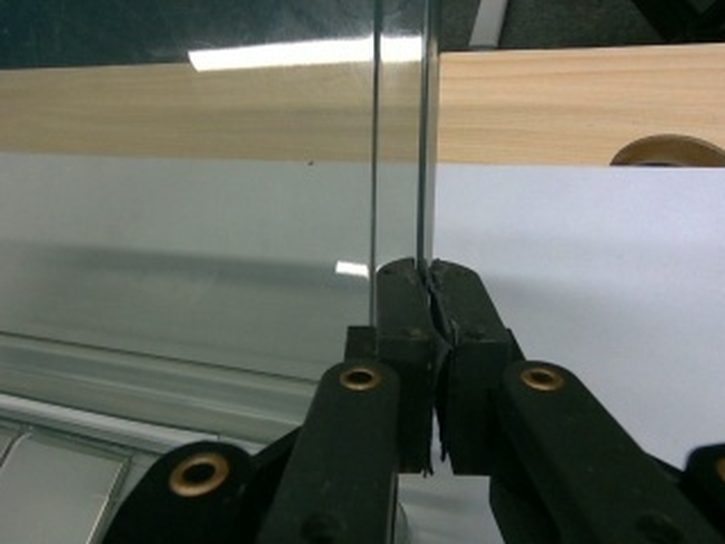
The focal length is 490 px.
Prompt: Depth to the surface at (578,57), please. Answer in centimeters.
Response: 24.1

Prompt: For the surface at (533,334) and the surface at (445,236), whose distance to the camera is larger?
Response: surface at (445,236)

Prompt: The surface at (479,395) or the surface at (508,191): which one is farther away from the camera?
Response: surface at (508,191)

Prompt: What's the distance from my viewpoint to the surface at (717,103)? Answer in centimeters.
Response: 20.8

